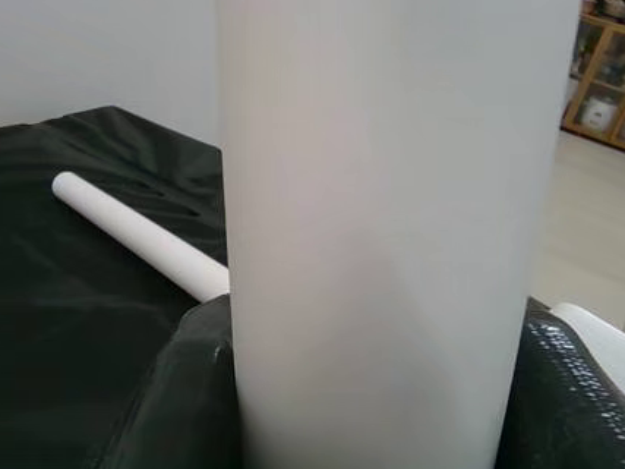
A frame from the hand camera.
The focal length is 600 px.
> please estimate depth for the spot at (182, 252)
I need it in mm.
Maybe 450 mm.
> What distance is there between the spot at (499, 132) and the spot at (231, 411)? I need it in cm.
My estimate is 4.0 cm.
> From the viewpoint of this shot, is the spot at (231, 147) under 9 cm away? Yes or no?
Yes
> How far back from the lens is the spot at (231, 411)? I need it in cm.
Somewhere near 6.5 cm.
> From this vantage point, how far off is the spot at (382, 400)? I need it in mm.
Roughly 58 mm from the viewpoint.
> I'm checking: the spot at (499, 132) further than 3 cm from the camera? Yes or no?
Yes
